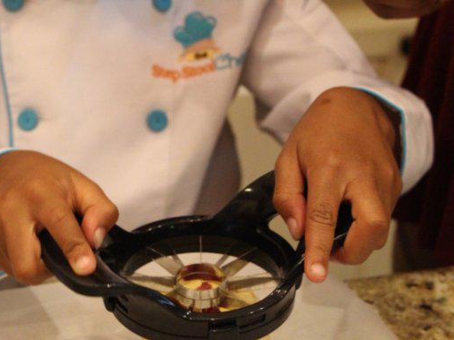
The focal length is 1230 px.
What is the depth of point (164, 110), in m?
0.94
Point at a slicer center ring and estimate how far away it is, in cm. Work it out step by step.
Position in the image: (200, 284)
Opposite edges: (176, 274), (222, 294)
Size in the image = √((222 - 176)² + (294 - 274)²) = 50 px
Actual size ≈ 2.8 cm
Distance from the camera = focal length × actual size / size in the image = 1230 × 2.8 / 50 = 68.9 cm
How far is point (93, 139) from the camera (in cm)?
93.2
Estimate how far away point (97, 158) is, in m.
0.94
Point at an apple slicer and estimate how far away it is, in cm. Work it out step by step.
Position in the image: (199, 273)
Opposite edges: (64, 283), (340, 243)
Size in the image = √((340 - 64)² + (283 - 243)²) = 279 px
Actual size ≈ 16.3 cm
Distance from the camera = focal length × actual size / size in the image = 1230 × 16.3 / 279 = 71.9 cm
